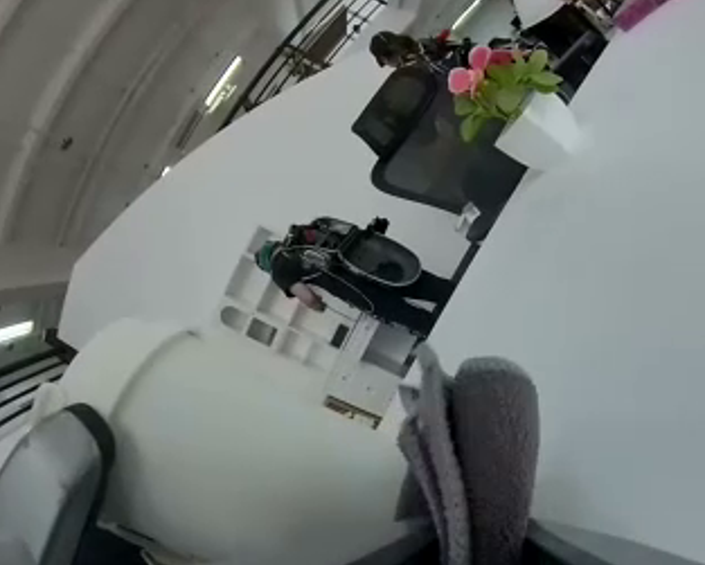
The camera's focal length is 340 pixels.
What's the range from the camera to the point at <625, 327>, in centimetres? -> 12.3 centimetres.
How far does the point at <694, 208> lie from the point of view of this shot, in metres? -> 0.112 metres.
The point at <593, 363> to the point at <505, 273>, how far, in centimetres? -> 19.2 centimetres.
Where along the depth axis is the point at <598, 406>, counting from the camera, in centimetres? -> 11.4 centimetres.
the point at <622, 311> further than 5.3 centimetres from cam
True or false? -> True.
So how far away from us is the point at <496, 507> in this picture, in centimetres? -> 5.9 centimetres.
